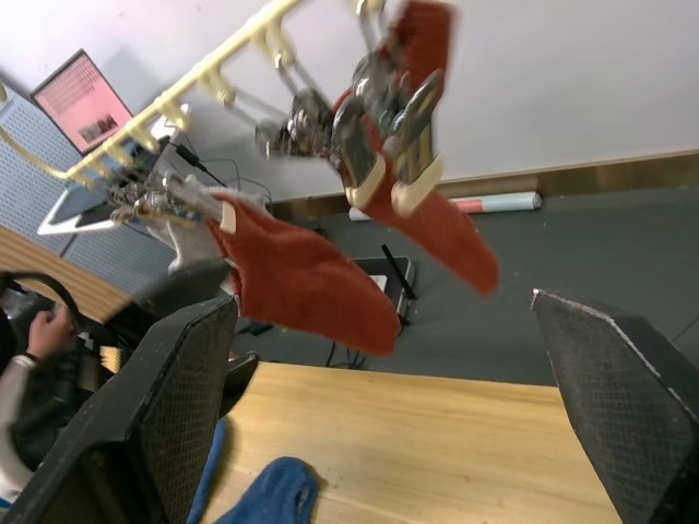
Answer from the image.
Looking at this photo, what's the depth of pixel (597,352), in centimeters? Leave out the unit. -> 7.8
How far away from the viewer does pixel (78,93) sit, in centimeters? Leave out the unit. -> 117.4
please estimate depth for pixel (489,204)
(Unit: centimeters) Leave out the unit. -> 117.1
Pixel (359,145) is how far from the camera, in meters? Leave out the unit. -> 0.176
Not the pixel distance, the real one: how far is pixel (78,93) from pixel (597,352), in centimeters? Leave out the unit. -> 144.4
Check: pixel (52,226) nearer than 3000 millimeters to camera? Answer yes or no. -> Yes.
